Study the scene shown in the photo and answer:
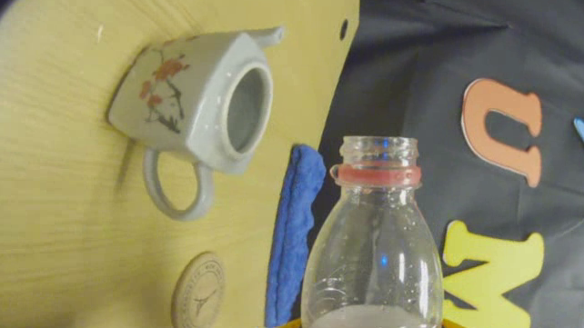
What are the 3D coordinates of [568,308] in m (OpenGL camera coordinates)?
(0.755, -0.467, -0.445)

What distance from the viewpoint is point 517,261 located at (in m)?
0.542

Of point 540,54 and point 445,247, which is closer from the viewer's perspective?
point 445,247

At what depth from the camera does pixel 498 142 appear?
2.250ft

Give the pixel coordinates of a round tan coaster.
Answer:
[199,296]

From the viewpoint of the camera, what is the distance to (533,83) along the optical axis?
0.735 meters

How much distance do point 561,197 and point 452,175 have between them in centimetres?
39.8

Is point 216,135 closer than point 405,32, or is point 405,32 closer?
point 216,135

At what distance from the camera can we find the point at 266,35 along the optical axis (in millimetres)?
163

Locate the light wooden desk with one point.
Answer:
(56,243)

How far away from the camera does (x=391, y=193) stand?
0.352 feet

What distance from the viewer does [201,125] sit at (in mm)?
122

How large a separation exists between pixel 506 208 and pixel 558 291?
343 mm

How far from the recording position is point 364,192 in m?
0.110

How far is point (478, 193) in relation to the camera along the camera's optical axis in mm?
635

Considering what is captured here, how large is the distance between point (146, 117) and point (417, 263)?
14.0 cm

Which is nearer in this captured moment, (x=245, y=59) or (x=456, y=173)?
(x=245, y=59)

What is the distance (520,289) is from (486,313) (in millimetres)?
128

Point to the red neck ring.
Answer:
(378, 176)

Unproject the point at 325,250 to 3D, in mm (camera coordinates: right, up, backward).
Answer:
(12, -39, -112)
